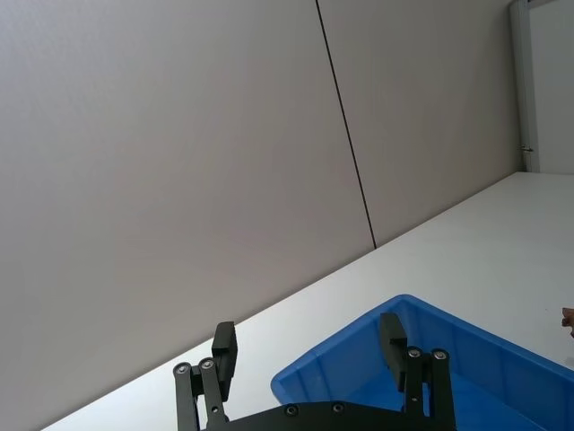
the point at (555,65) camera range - 0.653 m
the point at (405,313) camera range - 0.372 m
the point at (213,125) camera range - 0.482 m
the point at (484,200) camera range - 0.706 m
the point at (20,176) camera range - 0.387 m
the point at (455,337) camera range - 0.324 m
